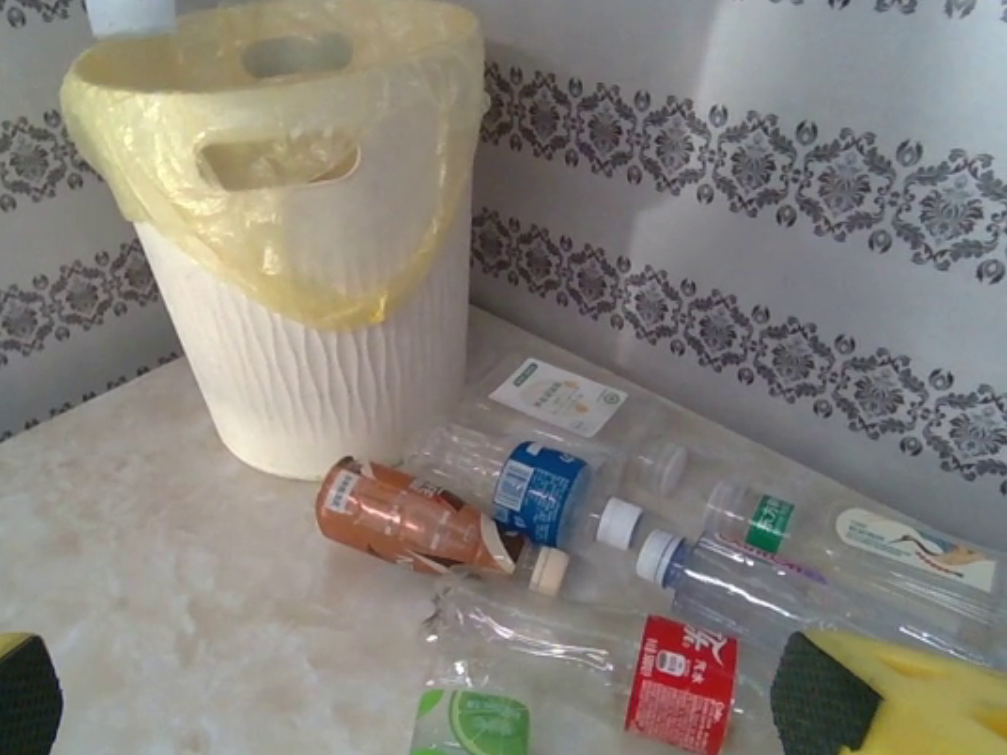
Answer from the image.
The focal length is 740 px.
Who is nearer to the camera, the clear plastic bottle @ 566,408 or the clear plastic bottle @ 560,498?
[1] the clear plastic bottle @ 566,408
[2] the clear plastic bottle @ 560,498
2
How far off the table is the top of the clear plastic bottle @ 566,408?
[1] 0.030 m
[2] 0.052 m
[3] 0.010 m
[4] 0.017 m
2
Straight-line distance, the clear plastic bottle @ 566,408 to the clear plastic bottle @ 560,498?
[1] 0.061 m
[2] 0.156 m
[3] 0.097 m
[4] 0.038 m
3
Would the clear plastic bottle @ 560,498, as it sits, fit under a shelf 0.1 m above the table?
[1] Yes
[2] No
1
